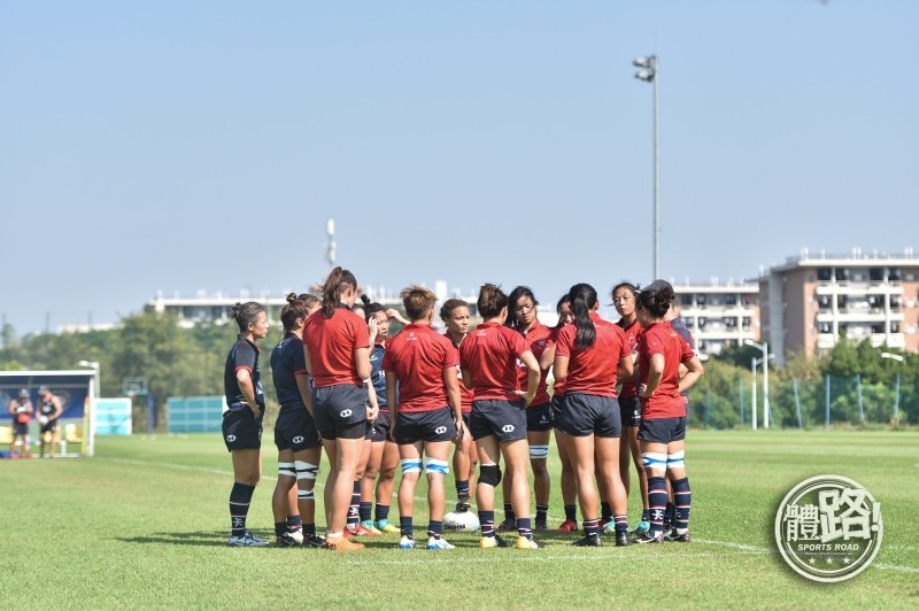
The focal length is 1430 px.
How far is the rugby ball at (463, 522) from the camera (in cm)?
1282.8
